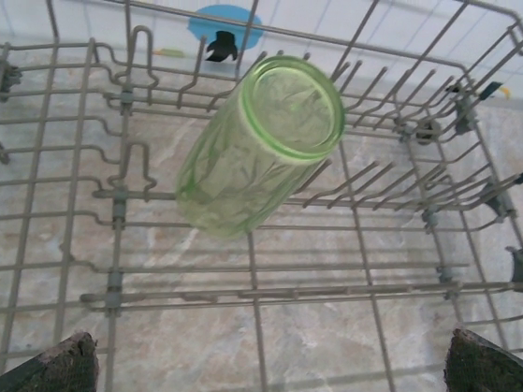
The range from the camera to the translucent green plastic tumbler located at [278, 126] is 19.1 cm.
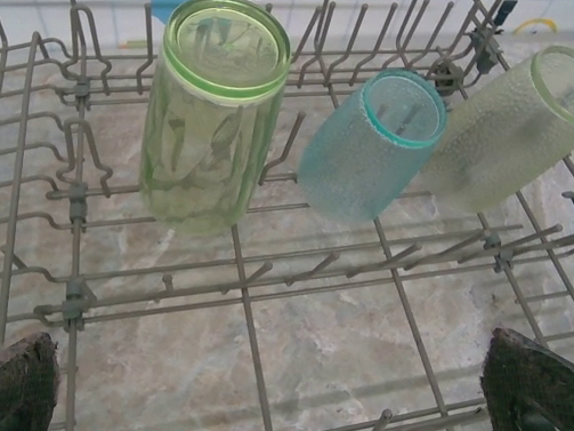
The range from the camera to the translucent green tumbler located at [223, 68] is 20.5 cm.
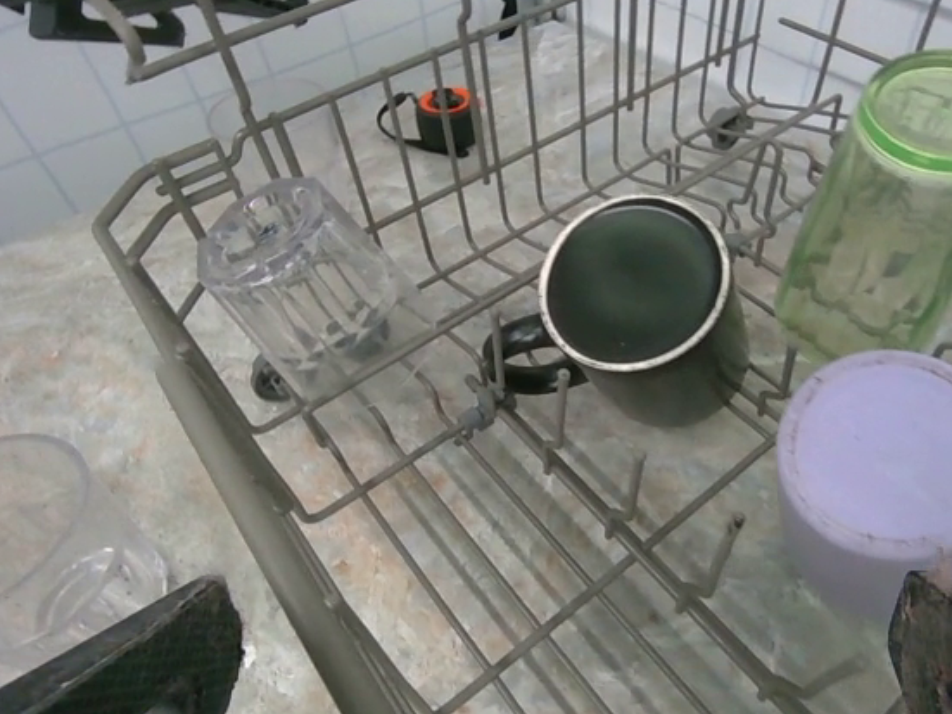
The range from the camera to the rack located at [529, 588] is 32.5 cm.
